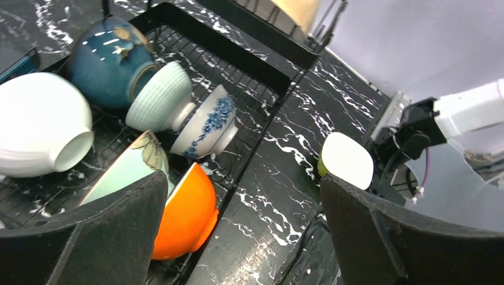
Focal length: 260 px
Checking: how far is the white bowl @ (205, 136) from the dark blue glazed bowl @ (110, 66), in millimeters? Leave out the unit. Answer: 140
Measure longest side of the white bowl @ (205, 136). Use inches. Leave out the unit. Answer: 3.8
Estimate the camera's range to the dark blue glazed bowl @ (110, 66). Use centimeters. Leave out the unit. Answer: 30.4
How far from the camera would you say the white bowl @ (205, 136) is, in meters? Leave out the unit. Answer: 0.317
